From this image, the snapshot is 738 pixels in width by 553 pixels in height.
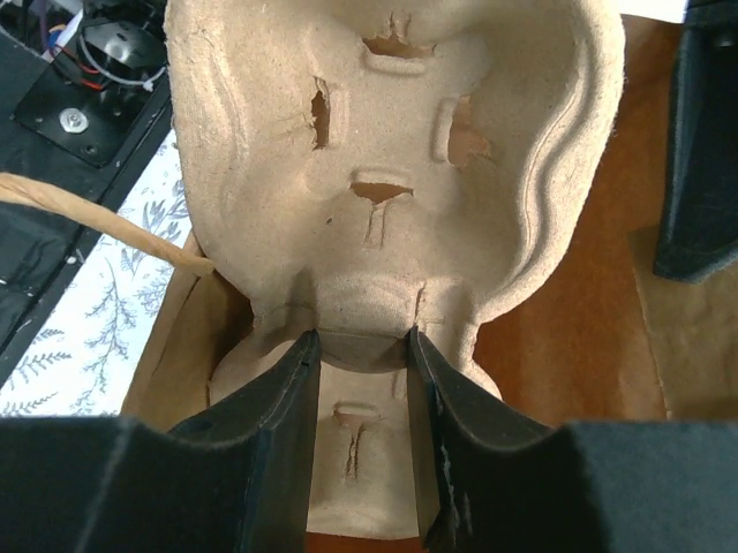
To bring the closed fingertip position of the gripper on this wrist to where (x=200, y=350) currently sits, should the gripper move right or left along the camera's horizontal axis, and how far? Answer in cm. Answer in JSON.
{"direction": "left", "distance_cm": 5.2}

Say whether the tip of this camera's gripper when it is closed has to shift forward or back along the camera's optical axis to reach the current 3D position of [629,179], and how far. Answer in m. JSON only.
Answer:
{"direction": "forward", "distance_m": 0.031}

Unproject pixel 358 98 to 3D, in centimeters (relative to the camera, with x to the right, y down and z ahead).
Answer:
(-0.3, -5.4, 13.4)

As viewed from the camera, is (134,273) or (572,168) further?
(134,273)

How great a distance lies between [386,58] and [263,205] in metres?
0.054

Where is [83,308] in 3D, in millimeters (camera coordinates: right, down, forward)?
(-230, 21, 362)

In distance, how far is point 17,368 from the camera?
13.27 inches

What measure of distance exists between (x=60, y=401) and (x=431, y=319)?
1.128ft

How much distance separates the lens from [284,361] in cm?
11.4

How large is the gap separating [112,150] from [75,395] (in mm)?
204

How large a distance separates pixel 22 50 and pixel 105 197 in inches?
4.91

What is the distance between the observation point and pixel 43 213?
1.156ft

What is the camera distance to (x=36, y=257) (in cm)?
34.9

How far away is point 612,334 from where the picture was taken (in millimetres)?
181

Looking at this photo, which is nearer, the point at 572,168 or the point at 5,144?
the point at 572,168

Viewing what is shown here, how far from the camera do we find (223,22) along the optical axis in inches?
3.98

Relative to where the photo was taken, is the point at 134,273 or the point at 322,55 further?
the point at 134,273

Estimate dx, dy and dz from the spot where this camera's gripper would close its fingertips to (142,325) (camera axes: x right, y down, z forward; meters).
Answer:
(-0.193, 0.018, 0.236)

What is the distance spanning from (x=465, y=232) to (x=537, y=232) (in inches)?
0.95

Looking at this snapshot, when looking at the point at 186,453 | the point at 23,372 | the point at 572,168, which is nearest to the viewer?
the point at 186,453

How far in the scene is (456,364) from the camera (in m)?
0.143

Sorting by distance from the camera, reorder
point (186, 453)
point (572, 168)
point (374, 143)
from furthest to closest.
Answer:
1. point (374, 143)
2. point (572, 168)
3. point (186, 453)

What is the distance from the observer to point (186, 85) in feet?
0.342

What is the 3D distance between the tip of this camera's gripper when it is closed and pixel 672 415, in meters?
0.115

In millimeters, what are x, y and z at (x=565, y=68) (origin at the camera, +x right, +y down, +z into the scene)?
(44, -48, 100)

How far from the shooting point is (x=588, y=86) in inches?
3.89

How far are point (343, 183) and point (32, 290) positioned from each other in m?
0.323
